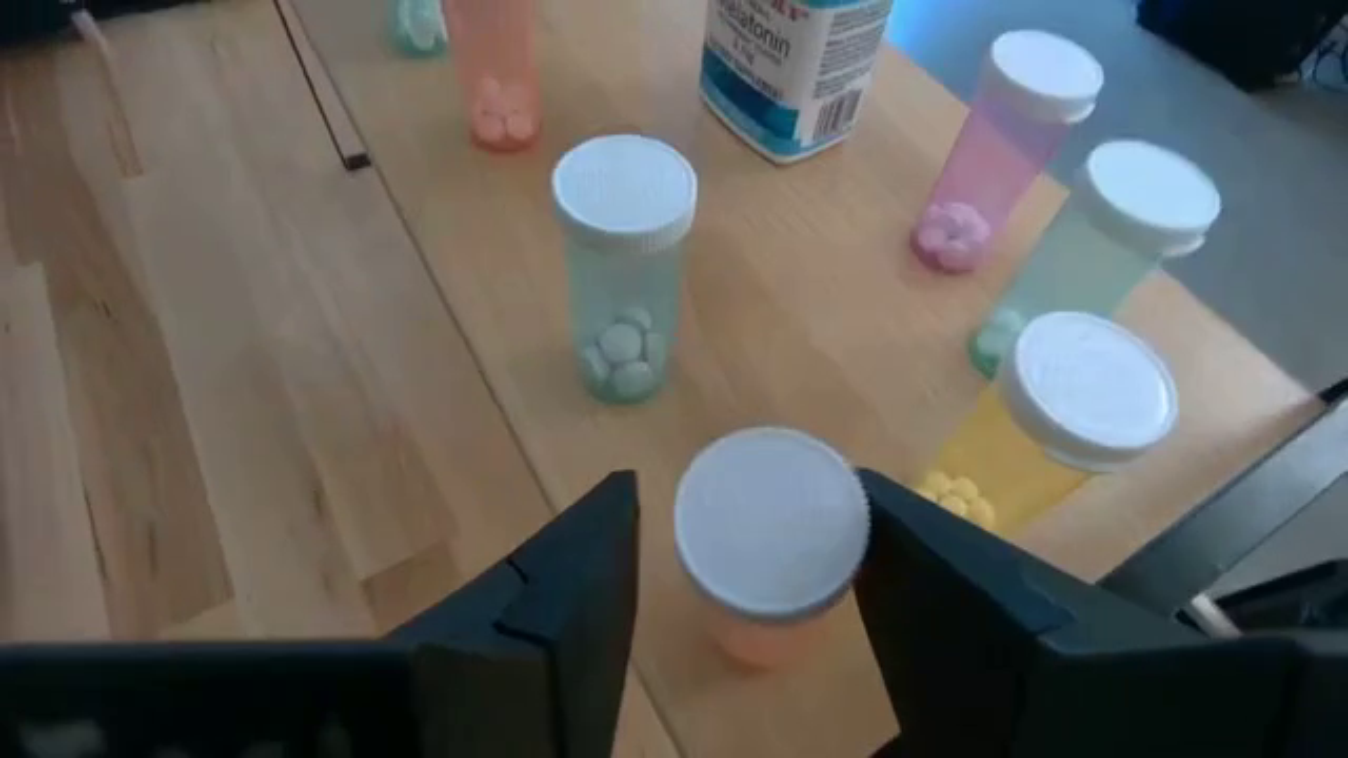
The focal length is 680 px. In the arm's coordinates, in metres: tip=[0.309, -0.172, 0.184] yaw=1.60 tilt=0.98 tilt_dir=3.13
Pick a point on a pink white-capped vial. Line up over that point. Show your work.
Pink white-capped vial: pixel (769, 535)
Spot straight below the gripper: (752, 495)
Offset right in the image ~ -0.001 m
Offset up in the image ~ -0.013 m
Image right, in the arm's axes = (cos(yaw), sin(yaw)) = (cos(1.60), sin(1.60)) = (-0.029, 1.000)
Image up, in the arm's axes = (-sin(yaw), cos(yaw)) = (-1.000, -0.029)
Move = offset right * image right + offset up * image up = -0.001 * (-0.029, 1.000) + (-0.013) * (-1.000, -0.029) = (0.013, -0.001) m
Goal = tip + move = (0.309, -0.172) + (0.013, -0.001) = (0.322, -0.173) m
Length of the move = sqrt(0.013**2 + (-0.001)**2) = 0.013 m
Lined up before moving (within 0.02 m)? 0.013 < 0.02, so yes
